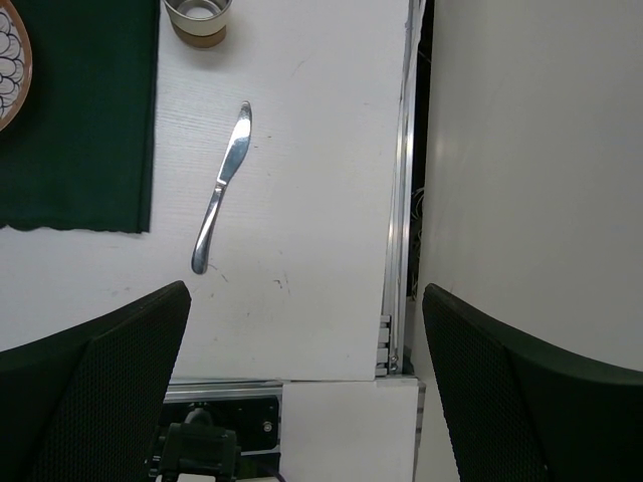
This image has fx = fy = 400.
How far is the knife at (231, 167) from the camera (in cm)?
50.6
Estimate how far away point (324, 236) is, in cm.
52.8
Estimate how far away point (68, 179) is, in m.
0.449
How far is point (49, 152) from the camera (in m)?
0.444
